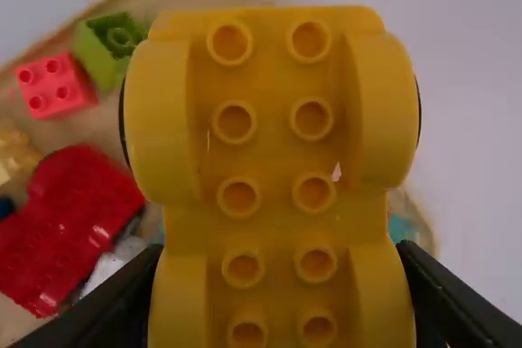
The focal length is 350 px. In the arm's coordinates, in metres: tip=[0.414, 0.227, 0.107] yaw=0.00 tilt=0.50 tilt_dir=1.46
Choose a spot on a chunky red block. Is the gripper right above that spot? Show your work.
Chunky red block: at (56, 88)
Where the gripper would land: (284, 262)
Error right in the picture: about -0.126 m
Error up in the picture: about 0.067 m
Picture right, in the arm's axes = (cos(yaw), sin(yaw)) = (cos(0.00), sin(0.00)) = (1.000, 0.000)
Picture up, in the arm's axes = (-sin(yaw), cos(yaw)) = (0.000, 1.000)
Move = error right * picture right + error up * picture up = -0.126 * (1.000, 0.000) + 0.067 * (0.000, 1.000) = (-0.126, 0.067) m
Target = tip + move = (0.414, 0.227) + (-0.126, 0.067) = (0.288, 0.294) m
Length of the move = sqrt((-0.126)^2 + 0.067^2) = 0.143 m
Lined up (within 0.02 m)? 0.143 >= 0.02, so no
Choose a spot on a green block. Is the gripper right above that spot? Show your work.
Green block: at (107, 40)
Where the gripper would land: (284, 262)
Error right in the picture: about -0.095 m
Error up in the picture: about 0.094 m
Picture right, in the arm's axes = (cos(yaw), sin(yaw)) = (cos(0.00), sin(0.00)) = (1.000, 0.000)
Picture up, in the arm's axes = (-sin(yaw), cos(yaw)) = (0.000, 1.000)
Move = error right * picture right + error up * picture up = -0.095 * (1.000, 0.000) + 0.094 * (0.000, 1.000) = (-0.095, 0.094) m
Target = tip + move = (0.414, 0.227) + (-0.095, 0.094) = (0.319, 0.321) m
Length of the move = sqrt((-0.095)^2 + 0.094^2) = 0.134 m
Lined up (within 0.02 m)? 0.134 >= 0.02, so no
